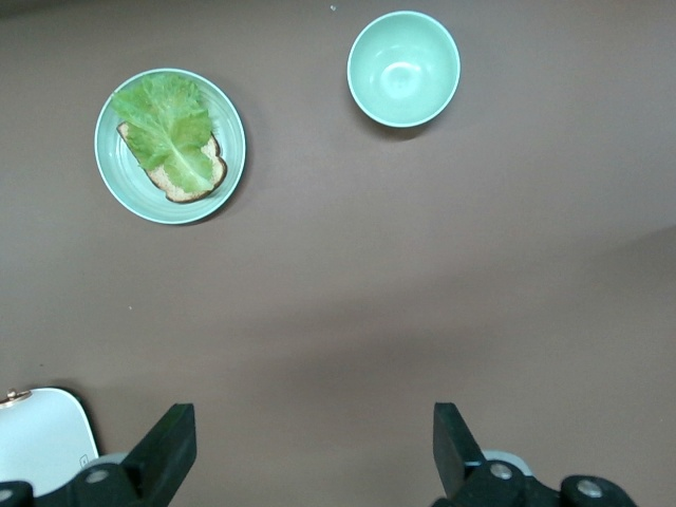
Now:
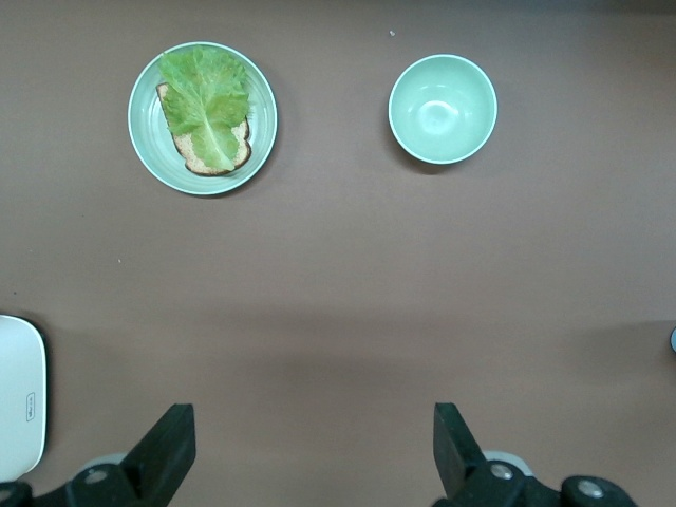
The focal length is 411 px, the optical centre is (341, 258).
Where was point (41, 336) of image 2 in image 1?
[77, 399]
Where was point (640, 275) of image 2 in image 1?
[650, 181]
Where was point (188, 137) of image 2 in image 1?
[161, 169]
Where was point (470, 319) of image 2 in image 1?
[488, 272]
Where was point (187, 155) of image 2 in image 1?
[165, 187]
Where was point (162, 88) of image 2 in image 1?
[122, 128]
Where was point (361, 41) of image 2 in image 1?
[304, 25]
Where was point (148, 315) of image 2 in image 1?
[172, 352]
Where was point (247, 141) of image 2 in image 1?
[220, 156]
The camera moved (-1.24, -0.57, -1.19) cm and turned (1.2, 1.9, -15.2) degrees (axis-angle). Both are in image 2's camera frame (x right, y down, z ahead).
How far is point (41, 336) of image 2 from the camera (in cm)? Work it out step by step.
Match in image 1: (77, 399)
Lens distortion: small
With the camera's turn undone = (77, 399) rotated by (-1.2, -1.9, 15.2) degrees = (26, 334)
Parallax in x = 26 - 41 = -15 px
Pixels from centre = 26 - 341 = -315 px
Depth = (focal length * move right - pixels from centre * move ahead) / parallax = (411 * (-1.24) - (-315) * (-1.19)) / (-15) = (-509.64 - 374.85) / (-15) = -884.49 / (-15) = 59.0 cm
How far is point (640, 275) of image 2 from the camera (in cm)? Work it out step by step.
Match in image 1: (650, 181)
Lens distortion: small
With the camera's turn undone = (650, 181) rotated by (-1.2, -1.9, 15.2) degrees = (637, 271)
Parallax in y = 271 - 275 = -4 px, too small to triangulate
Estimated depth ≈ 57.1 cm
